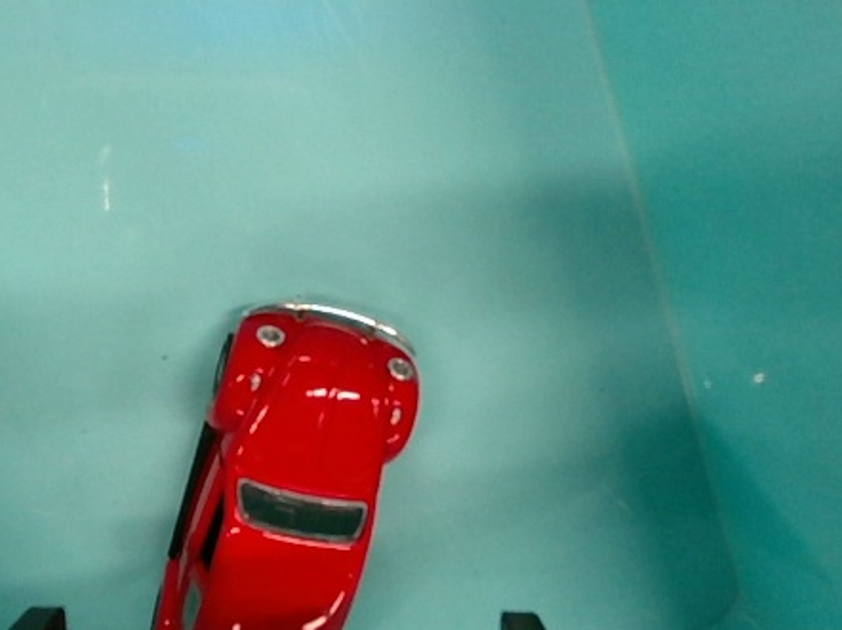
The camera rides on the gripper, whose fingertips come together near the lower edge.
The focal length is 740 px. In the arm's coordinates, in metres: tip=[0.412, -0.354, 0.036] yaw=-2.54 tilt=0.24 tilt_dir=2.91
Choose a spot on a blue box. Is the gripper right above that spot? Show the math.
Blue box: pixel (791, 187)
Where the gripper would land: (287, 617)
Error right in the image: about 0.099 m
Error up in the image: about 0.095 m
Image right, in the arm's axes = (cos(yaw), sin(yaw)) = (cos(-2.54), sin(-2.54)) = (-0.824, -0.566)
Image up, in the arm's axes = (-sin(yaw), cos(yaw)) = (0.566, -0.824)
Move = error right * image right + error up * image up = 0.099 * (-0.824, -0.566) + 0.095 * (0.566, -0.824) = (-0.028, -0.134) m
Target = tip + move = (0.412, -0.354) + (-0.028, -0.134) = (0.384, -0.488) m
Distance to move = sqrt((-0.028)^2 + (-0.134)^2) = 0.137 m
Lined up (within 0.02 m)? 0.137 >= 0.02, so no
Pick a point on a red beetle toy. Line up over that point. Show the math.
Red beetle toy: pixel (296, 520)
Where the gripper would land: (287, 617)
Error right in the image: about 0.003 m
Error up in the image: about 0.024 m
Image right, in the arm's axes = (cos(yaw), sin(yaw)) = (cos(-2.54), sin(-2.54)) = (-0.824, -0.566)
Image up, in the arm's axes = (-sin(yaw), cos(yaw)) = (0.566, -0.824)
Move = error right * image right + error up * image up = 0.003 * (-0.824, -0.566) + 0.024 * (0.566, -0.824) = (0.011, -0.021) m
Target = tip + move = (0.412, -0.354) + (0.011, -0.021) = (0.423, -0.375) m
Distance to move = sqrt(0.011^2 + (-0.021)^2) = 0.024 m
Lined up already (within 0.02 m)? 0.024 >= 0.02, so no
